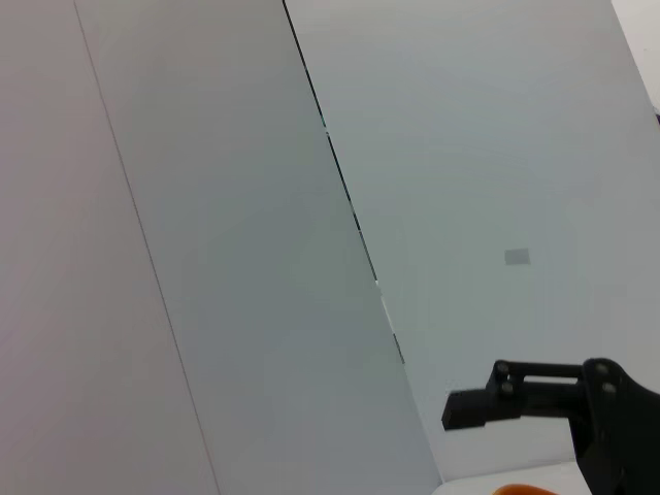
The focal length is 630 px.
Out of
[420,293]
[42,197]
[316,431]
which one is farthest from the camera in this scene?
[420,293]

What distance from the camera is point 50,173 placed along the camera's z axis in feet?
1.569

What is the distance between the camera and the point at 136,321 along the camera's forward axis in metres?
0.506

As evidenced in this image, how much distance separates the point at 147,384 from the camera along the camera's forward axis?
1.629 feet

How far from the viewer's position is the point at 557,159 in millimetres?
782

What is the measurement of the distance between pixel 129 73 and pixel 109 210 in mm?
151

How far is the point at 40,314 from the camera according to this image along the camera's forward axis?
43.6 centimetres

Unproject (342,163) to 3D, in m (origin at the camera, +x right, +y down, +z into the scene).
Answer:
(0.028, -0.124, 0.893)

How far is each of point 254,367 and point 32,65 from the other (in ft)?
1.076

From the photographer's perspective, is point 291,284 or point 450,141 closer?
point 291,284

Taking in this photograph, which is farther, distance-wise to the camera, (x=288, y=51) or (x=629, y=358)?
(x=288, y=51)

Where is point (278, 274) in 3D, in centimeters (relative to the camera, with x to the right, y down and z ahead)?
(-4.9, 2.7, 70.1)

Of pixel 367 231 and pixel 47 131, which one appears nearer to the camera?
pixel 47 131

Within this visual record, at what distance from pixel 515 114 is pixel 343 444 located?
17.94 inches

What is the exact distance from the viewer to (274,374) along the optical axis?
25.23 inches

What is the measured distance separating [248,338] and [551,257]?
1.346 feet

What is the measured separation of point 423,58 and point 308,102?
16.7 centimetres

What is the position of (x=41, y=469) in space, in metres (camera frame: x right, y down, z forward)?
(-0.178, 0.139, 0.403)

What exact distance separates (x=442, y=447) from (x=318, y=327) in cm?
29.0

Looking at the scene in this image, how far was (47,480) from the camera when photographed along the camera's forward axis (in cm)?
40.4

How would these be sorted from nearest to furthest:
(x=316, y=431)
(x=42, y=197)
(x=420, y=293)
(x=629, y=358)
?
(x=42, y=197), (x=316, y=431), (x=629, y=358), (x=420, y=293)

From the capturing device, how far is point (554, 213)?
2.594 ft

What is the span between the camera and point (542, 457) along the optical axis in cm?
82.0
